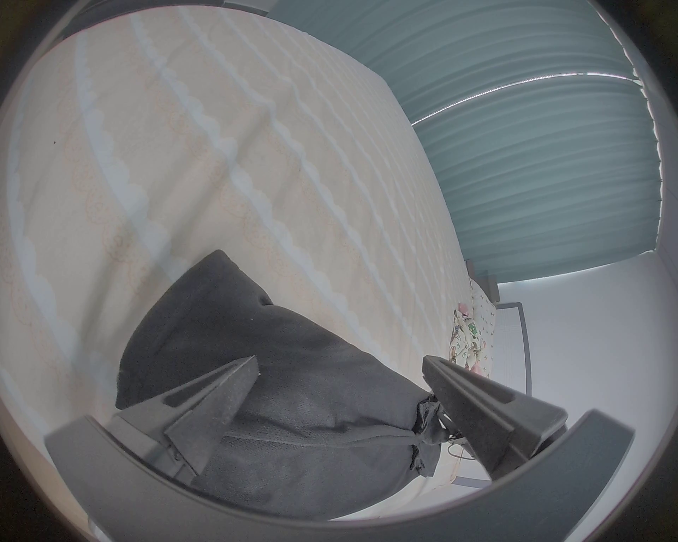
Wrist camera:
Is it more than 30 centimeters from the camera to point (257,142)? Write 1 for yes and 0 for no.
0
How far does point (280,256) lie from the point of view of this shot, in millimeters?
About 144 millimeters from the camera.
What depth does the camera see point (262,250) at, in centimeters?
13.2 centimeters.
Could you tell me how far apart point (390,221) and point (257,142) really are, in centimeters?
approx 23.5 centimeters
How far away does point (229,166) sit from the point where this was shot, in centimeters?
11.6 centimeters or so.
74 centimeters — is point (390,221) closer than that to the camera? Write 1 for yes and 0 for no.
1
